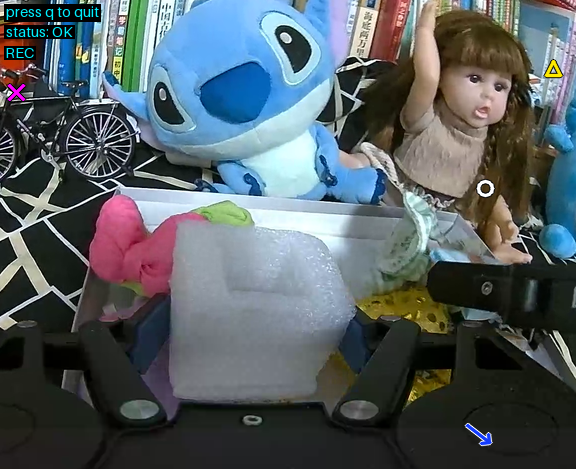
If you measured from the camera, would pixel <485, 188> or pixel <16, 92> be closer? Pixel <16, 92>
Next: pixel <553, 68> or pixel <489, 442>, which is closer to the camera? Pixel <489, 442>
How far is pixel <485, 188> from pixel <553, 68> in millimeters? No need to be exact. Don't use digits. Two hundred seventy millimetres
